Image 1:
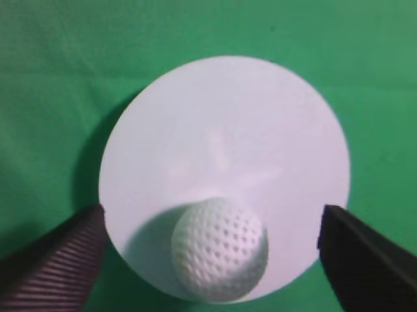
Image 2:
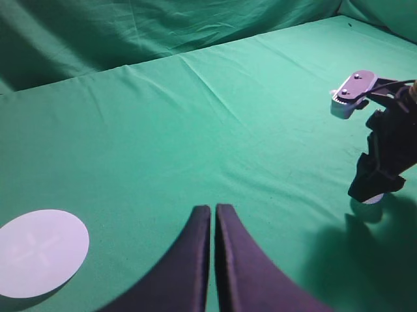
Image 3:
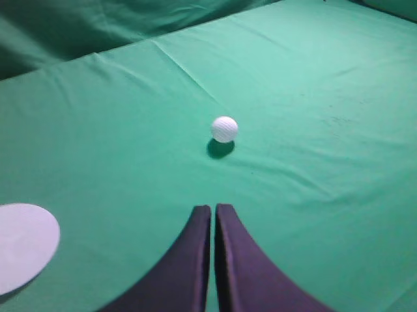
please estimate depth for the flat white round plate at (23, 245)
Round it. 36 centimeters
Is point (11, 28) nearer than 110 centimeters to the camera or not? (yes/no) yes
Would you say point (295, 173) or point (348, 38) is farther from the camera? point (348, 38)
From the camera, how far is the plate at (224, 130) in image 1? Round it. 15 centimeters
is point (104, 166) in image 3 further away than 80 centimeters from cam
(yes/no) no
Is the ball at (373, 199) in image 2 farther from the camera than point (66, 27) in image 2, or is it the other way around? point (66, 27) in image 2
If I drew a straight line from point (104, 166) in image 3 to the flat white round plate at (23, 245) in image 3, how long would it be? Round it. 14 centimeters
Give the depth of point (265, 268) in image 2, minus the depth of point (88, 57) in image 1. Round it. -9 centimeters
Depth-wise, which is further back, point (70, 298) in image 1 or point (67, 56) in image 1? point (67, 56) in image 1
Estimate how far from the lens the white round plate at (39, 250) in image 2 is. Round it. 39 centimeters
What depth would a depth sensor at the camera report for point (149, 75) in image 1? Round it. 16 centimeters
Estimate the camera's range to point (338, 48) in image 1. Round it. 15 centimeters
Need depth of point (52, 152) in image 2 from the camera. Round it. 53 centimeters
